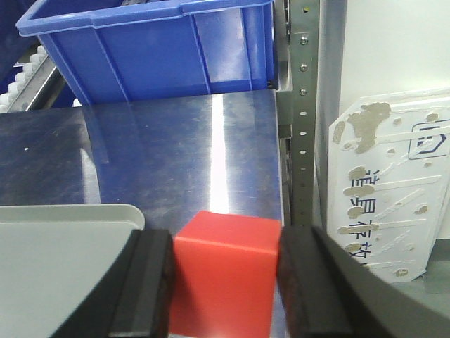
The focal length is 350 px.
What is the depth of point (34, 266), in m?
0.323
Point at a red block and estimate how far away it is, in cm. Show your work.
Location: (226, 253)
Edges: (176, 272), (274, 282)
Size in pixels = √((274 − 176)² + (282 − 272)²) = 99 px
Real size ≈ 3.0 cm
Depth = focal length × real size / size in pixels = 350 × 3.0 / 99 = 10.6 cm
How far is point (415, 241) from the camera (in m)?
0.958
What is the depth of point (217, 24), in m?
0.457
